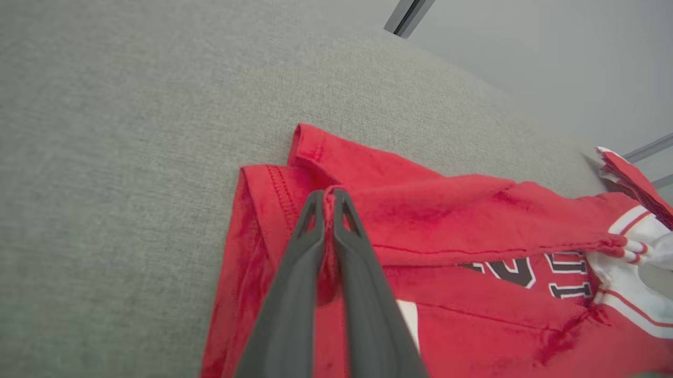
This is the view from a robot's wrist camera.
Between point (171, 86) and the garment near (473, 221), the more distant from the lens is the garment near (473, 221).
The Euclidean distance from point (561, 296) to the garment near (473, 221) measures 4.1 inches.
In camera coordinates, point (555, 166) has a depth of 12.4 inches.
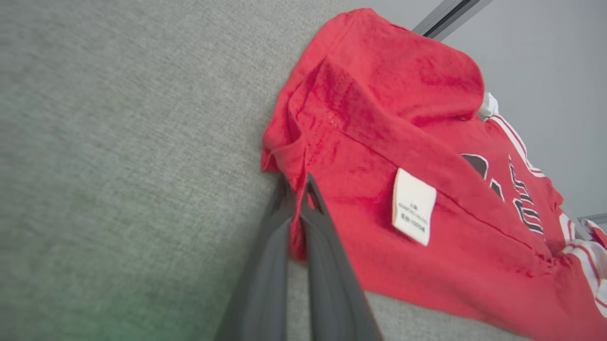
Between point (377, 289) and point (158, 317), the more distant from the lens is point (377, 289).
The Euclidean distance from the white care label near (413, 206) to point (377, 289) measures 1.8 inches.
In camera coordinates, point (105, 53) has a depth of 3.5 inches.
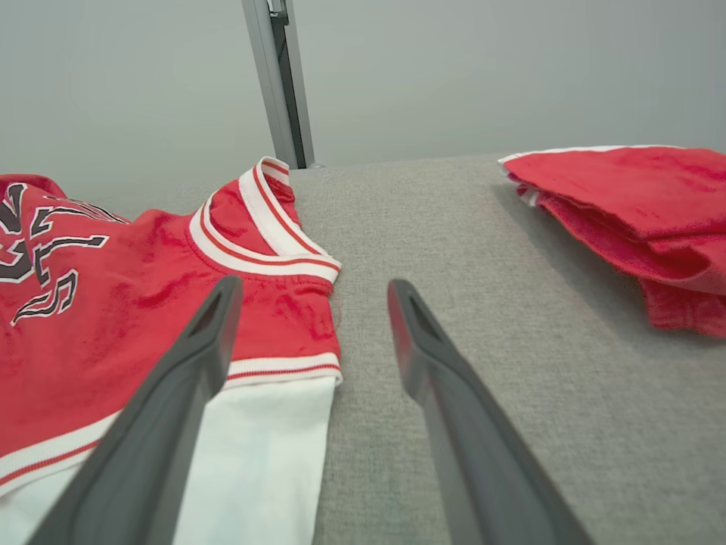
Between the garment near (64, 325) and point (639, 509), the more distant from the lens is the garment near (64, 325).
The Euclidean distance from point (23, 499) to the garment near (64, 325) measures 3.3 inches.
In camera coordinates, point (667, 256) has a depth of 6.6 inches.
